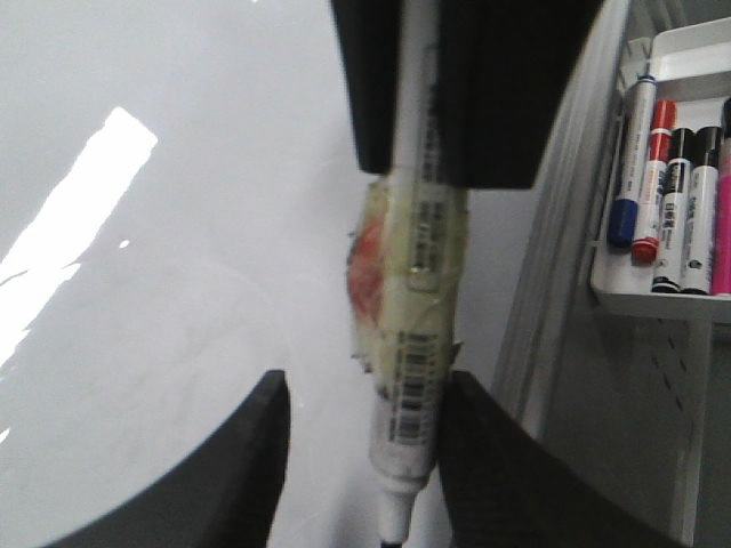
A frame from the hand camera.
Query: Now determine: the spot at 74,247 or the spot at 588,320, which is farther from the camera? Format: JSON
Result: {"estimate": "spot at 588,320"}
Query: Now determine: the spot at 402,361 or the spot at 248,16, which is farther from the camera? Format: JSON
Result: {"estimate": "spot at 248,16"}
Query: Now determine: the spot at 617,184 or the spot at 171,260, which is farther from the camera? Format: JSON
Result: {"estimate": "spot at 617,184"}
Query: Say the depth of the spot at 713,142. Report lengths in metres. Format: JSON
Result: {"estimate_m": 0.394}
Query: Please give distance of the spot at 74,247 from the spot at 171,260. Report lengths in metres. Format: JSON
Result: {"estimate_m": 0.029}
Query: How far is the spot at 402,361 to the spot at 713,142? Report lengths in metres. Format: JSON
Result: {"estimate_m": 0.384}
